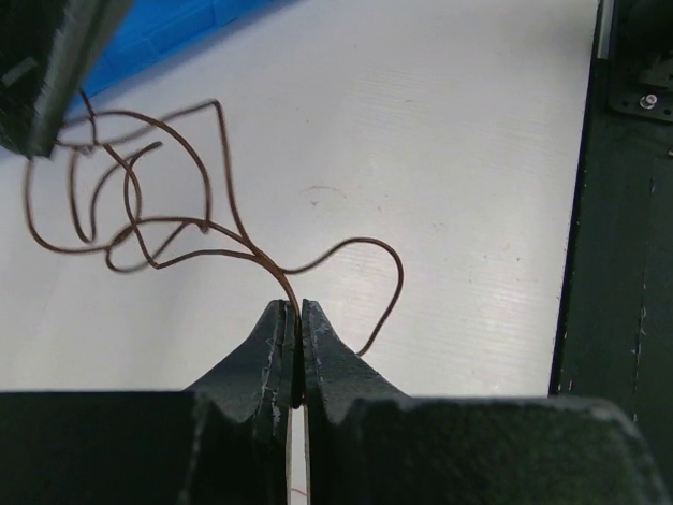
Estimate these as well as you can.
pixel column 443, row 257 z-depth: 43 centimeters
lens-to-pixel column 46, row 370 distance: 39 centimeters
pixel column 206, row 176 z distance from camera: 44 centimeters
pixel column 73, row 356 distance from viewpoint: 40 centimeters
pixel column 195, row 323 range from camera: 41 centimeters
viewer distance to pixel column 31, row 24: 14 centimeters
